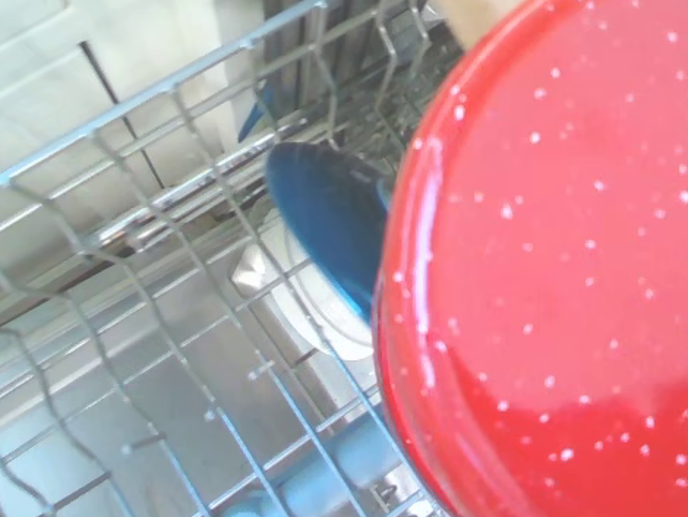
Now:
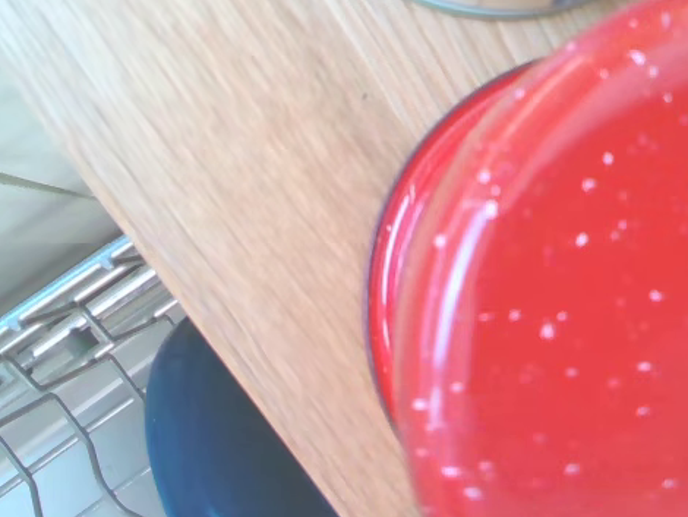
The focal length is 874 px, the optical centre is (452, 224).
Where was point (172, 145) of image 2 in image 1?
out of view
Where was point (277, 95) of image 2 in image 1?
out of view
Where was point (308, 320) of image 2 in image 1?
out of view
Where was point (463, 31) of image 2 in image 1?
out of view
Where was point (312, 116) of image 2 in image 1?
out of view
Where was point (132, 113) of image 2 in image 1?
out of view
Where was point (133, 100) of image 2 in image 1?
out of view
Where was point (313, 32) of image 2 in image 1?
out of view
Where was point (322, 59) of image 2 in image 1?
out of view
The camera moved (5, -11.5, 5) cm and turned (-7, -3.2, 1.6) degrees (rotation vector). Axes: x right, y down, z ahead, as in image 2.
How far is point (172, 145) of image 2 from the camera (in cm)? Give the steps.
Same point in image 1: out of view, so can't triangulate
Depth by eye ≈ 16.1 cm
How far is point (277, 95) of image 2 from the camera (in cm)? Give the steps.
Same point in image 1: out of view, so can't triangulate
Depth by eye ≈ 16.4 cm
